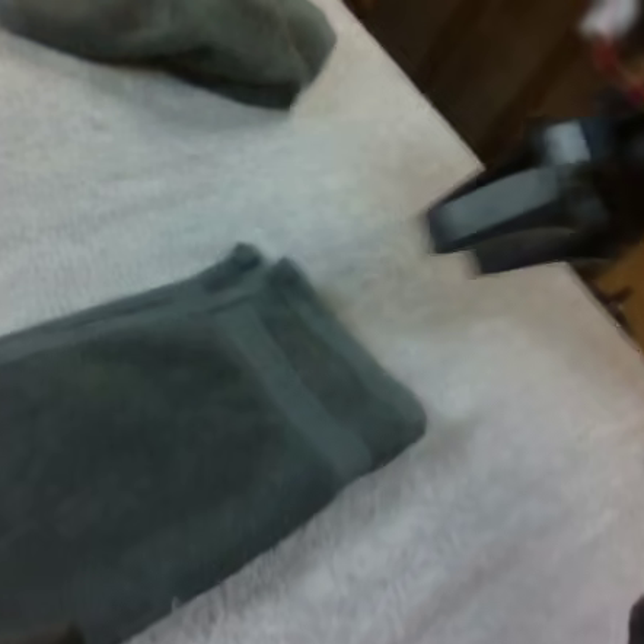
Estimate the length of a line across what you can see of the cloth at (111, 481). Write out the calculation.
Actual size ≈ 15.3 cm
Edge pixels: (53, 322), (161, 616)
Size in the image = √((161 - 53)² + (616 - 322)²) = 313 px
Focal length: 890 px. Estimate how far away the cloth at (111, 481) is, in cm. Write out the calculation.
Depth = focal length · actual size / size in the image = 890 · 15.3 / 313 = 43.5 cm
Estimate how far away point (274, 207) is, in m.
0.56
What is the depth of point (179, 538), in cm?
40.9
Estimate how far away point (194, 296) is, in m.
0.49
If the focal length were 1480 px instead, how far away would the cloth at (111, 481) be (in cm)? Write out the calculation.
Depth = focal length · actual size / size in the image = 1480 · 15.3 / 313 = 72.3 cm
